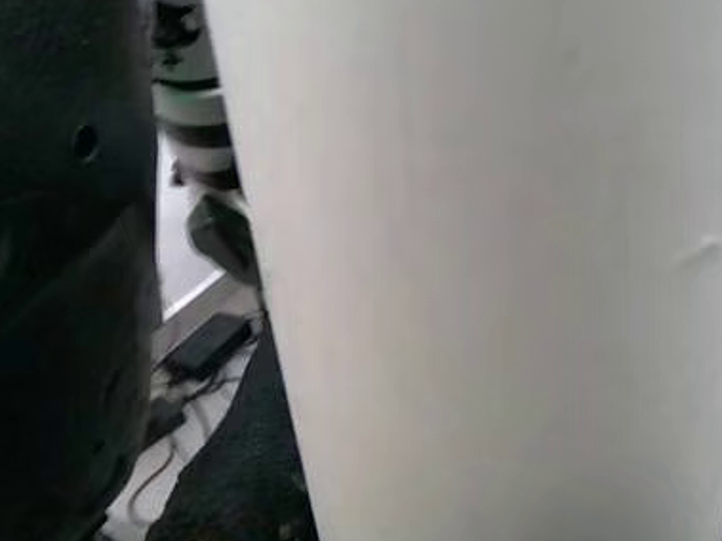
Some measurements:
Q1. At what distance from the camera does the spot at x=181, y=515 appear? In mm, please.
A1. 66

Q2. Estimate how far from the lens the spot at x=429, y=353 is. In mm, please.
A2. 54

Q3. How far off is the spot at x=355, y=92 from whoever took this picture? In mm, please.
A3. 50

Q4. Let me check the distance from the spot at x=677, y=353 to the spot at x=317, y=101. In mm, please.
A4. 31

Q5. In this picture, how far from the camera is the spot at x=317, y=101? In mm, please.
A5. 52

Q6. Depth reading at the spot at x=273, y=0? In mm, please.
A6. 51

